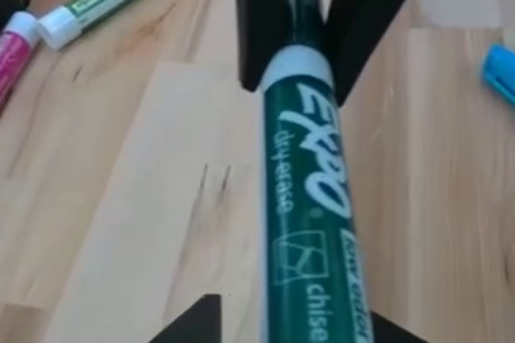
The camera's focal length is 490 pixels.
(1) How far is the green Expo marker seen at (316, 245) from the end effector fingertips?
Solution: 1.5 inches
